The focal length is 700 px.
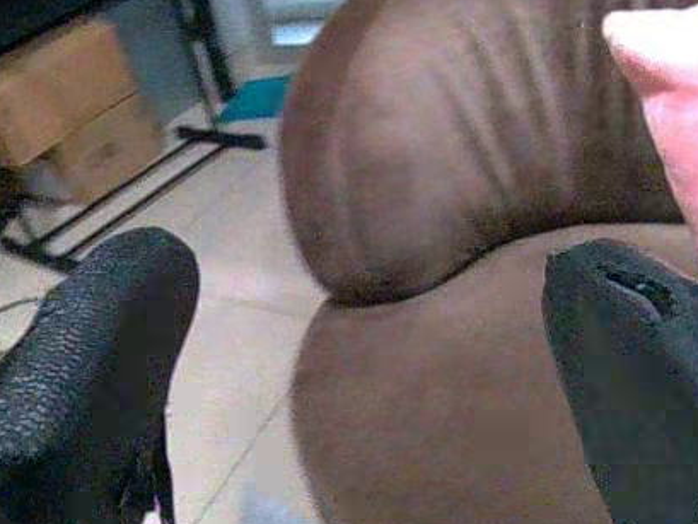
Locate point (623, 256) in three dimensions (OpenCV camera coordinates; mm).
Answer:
(34, -1, 87)

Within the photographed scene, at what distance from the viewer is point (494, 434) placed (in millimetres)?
571

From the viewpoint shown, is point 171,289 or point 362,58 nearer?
point 171,289

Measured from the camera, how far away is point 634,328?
0.249 feet

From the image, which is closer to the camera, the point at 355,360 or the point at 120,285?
the point at 120,285

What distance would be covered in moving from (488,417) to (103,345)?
54.7 centimetres

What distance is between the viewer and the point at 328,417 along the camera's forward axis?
649 millimetres

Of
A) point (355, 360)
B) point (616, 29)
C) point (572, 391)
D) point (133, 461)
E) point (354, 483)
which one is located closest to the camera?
point (133, 461)

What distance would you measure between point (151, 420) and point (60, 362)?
20 millimetres

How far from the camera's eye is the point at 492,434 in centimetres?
57.1

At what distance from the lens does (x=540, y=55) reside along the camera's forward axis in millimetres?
743

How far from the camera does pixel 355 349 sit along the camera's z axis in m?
0.71

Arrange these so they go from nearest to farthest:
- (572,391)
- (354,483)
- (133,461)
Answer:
(133,461) → (572,391) → (354,483)

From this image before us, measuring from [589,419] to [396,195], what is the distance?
0.62 meters

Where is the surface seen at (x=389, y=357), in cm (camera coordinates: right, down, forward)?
(3.9, 9.1, 67.4)

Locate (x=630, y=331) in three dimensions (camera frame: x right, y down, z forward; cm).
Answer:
(3.0, 0.7, 7.7)

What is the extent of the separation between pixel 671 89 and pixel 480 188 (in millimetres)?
366

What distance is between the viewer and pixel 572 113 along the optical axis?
758 mm

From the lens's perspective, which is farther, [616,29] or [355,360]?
[355,360]

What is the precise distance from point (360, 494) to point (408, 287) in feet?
0.78

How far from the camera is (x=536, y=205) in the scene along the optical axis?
0.80 metres

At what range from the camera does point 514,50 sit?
0.74 meters
